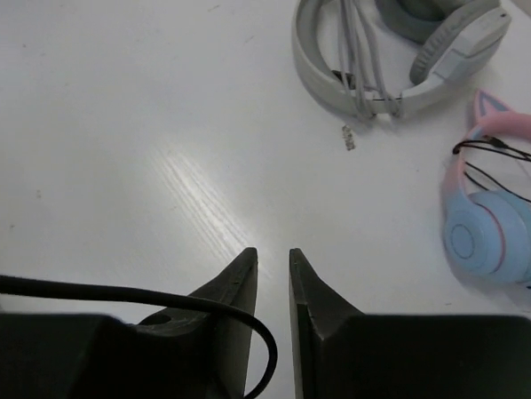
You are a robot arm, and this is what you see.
In which direction and by how much should the end effector translate sideways to align with the headphones at pixel (460, 33)? Use a full sentence. To line the gripper up with the headphones at pixel (460, 33), it needs to move 17.1 cm right.
Is the small cat ear at pixel (487, 106) positioned less than 70 cm from the arm's fingertips? Yes.
